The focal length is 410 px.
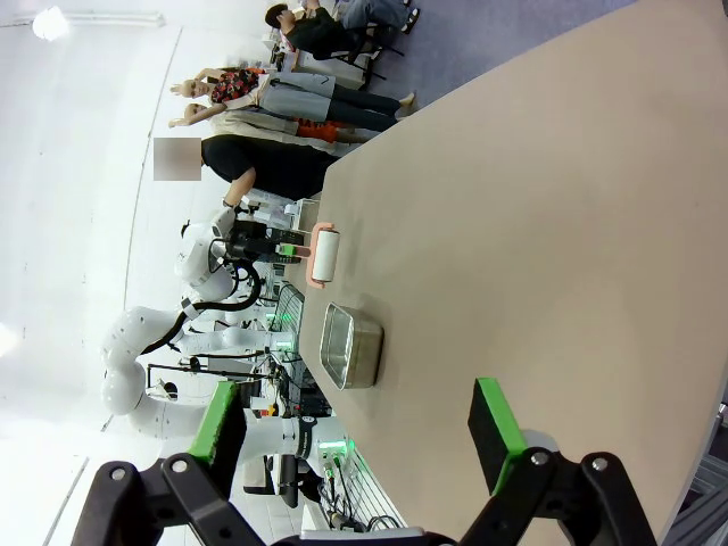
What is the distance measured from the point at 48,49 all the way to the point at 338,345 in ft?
17.273

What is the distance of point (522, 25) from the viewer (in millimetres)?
1632

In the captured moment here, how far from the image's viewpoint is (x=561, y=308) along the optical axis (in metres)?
0.318

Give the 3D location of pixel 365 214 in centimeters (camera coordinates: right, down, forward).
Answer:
(0.1, -13.4, 82.6)

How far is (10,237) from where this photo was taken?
11.227 ft

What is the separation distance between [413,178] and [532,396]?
0.408m

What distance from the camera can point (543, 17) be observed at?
1.490m

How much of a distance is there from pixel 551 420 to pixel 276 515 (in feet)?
11.721

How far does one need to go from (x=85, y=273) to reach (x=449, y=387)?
15.292ft

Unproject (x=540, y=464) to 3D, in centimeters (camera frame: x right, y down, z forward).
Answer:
(4.5, 4.7, 9.2)

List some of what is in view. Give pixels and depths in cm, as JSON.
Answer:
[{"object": "table", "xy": [546, 228], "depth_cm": 34.6}, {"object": "tin", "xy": [349, 345], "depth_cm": 63.5}]

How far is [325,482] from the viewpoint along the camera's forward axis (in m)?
1.266

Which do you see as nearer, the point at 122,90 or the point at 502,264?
the point at 502,264

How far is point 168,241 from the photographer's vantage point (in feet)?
13.682

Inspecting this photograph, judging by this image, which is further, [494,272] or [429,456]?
[429,456]

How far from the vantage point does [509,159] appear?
0.408 meters

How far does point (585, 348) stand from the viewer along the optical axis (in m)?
0.287

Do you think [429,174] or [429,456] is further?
[429,174]
